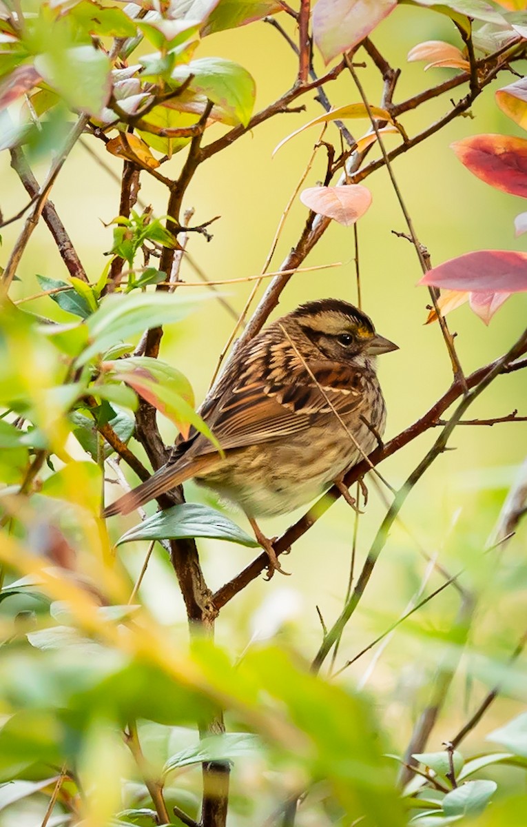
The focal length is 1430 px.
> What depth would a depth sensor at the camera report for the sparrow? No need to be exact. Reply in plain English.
Roughly 603mm from the viewpoint.
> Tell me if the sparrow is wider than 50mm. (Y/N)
Y.
